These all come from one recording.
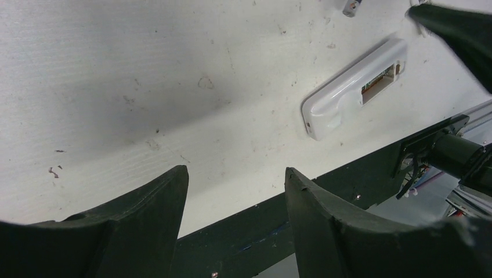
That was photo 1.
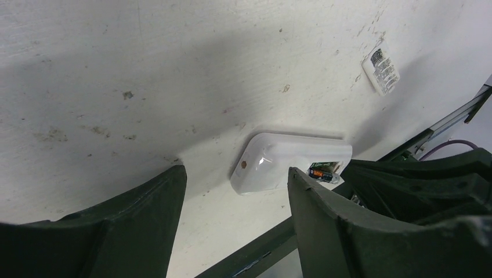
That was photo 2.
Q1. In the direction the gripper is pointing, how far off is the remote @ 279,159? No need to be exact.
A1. 20 mm

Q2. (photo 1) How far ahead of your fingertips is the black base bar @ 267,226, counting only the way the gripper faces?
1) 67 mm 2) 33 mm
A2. 2

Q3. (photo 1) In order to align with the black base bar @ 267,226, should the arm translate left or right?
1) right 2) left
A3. 1

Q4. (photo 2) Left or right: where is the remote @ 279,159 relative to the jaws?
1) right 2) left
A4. 1

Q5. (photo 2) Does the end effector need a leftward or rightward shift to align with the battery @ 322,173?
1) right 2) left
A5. 1

